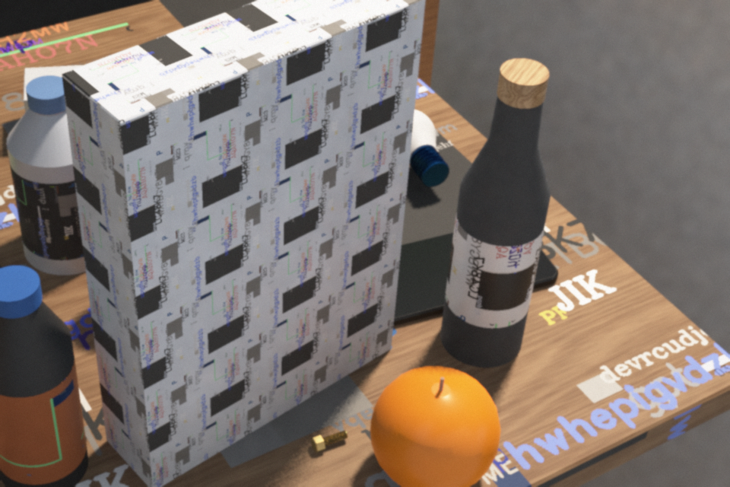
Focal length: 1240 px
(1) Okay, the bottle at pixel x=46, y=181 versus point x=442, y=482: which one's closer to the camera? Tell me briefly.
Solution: The closer one is point x=442, y=482.
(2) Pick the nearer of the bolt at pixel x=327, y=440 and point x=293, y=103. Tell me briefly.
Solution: Point x=293, y=103 is nearer the lens.
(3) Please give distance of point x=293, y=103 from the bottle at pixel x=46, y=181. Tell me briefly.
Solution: It comes to 27.3cm.
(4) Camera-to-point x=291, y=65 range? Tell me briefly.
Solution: Around 66.6cm.
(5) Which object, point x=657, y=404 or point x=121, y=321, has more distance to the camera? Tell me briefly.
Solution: Looks like point x=657, y=404.
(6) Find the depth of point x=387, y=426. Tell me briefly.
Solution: The camera is 76.7cm from point x=387, y=426.
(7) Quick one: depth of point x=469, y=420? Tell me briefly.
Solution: Its depth is about 76.0cm.
